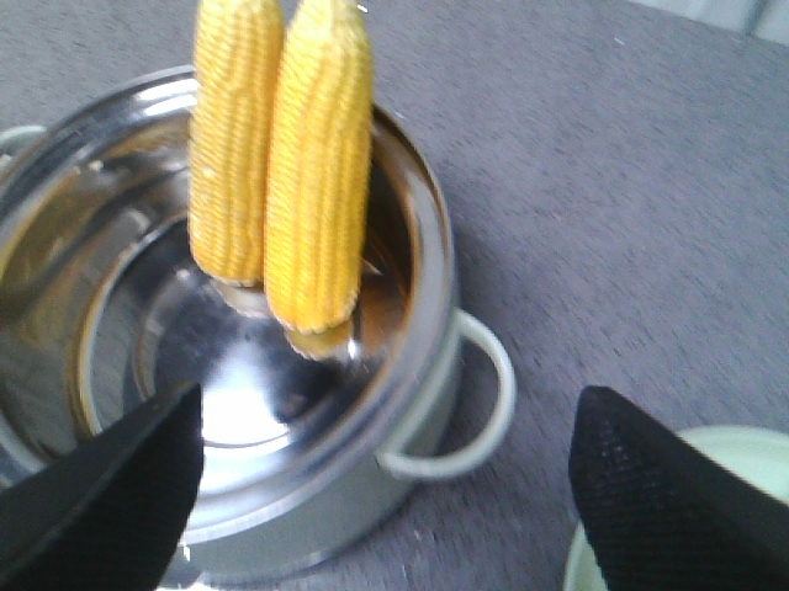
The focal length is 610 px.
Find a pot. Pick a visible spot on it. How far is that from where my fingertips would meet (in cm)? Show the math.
Where the fingertips would meet: pixel (394, 429), depth ≈ 12.0 cm
Pot: pixel (75, 249), depth ≈ 32.3 cm
Ahead = object depth - fingertip depth = 32.3 - 12.0 = 20.3 cm
Right of the fingertips ≈ -16.7 cm
Down from the fingertips ≈ -4.5 cm
Total distance = √(ahead² + right² + down²) = √(20.3² + (-16.7)² + (-4.5)²) = 26.7 cm
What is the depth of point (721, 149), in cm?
46.8
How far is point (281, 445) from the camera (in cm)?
33.4
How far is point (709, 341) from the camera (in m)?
0.387
